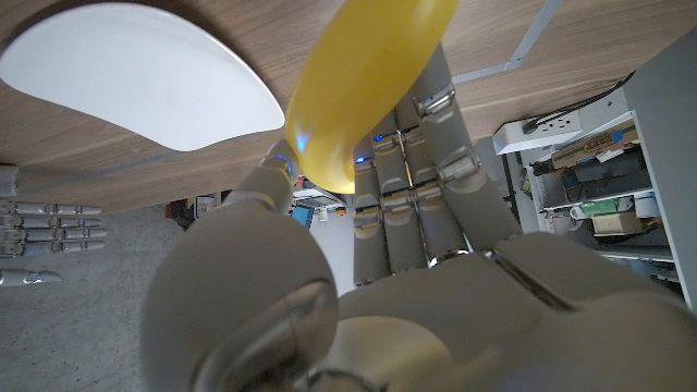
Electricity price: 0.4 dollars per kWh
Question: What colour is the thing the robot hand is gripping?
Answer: Bright yellow

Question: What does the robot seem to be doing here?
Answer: It seems to be holding a curved yellow object over or near a table, perhaps to move it.

Question: What's the difference between how far pixel (245, 164) is and how far the plate located at (143, 75) is from the camera? Measure in inches.
Answer: About 11.7 inches.

Question: When you look at this picture and think about how far things are from the camera, which would you say is nearer, pixel (555, 166) or pixel (467, 110)?
Answer: Pixel (467, 110).

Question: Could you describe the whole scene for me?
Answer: A grey robotic hand holds a smooth, curved yellow object beside a wood-grain table with a white, plate-like item on it. Another robotic hand is visible at the left, above a grey floor. Shelves with assorted items and a white power strip can be seen on the right.

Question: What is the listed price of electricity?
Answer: The listed price of electricity is 0.4 dollars per kWh.

